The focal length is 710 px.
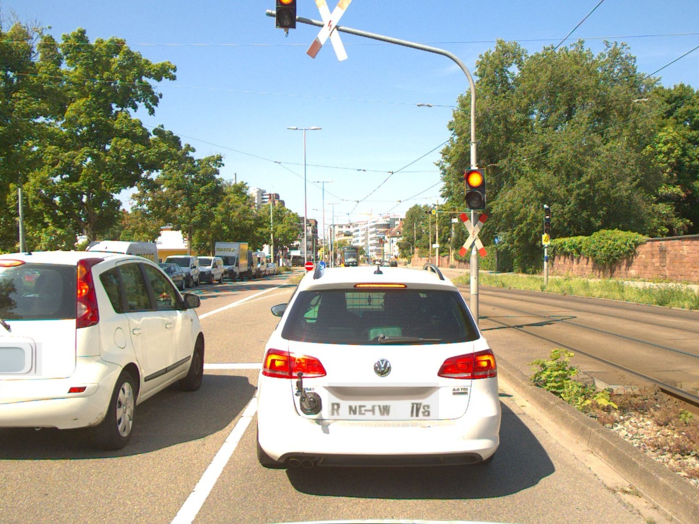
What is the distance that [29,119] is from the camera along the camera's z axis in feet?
81.6

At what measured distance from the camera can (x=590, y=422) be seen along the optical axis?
6.11m

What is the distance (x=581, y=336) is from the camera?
1227cm

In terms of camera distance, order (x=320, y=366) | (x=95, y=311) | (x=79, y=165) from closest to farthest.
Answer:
(x=320, y=366) → (x=95, y=311) → (x=79, y=165)

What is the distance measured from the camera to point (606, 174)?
4929 centimetres

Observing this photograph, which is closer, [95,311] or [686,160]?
[95,311]

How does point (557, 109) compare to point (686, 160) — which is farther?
point (686, 160)

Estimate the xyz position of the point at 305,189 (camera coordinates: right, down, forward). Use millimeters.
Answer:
(-3073, -4809, 48922)

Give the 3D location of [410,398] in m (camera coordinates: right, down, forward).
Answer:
(0.38, 0.82, 4.44)

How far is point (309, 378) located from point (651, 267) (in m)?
33.2

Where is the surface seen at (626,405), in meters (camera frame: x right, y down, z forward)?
(2.88, 1.43, 7.29)

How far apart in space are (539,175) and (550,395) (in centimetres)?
4527

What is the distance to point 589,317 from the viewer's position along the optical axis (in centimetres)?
1599

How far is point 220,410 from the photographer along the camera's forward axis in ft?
23.8

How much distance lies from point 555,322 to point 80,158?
899 inches

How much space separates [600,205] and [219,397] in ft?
156

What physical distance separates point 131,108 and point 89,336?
33.0m

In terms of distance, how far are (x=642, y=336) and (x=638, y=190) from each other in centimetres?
4710

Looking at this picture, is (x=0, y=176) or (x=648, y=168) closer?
(x=0, y=176)

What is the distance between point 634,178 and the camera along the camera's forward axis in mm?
57311

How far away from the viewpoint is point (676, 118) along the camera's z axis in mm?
78923

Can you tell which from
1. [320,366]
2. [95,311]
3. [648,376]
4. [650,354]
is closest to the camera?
[320,366]

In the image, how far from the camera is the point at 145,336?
6210mm
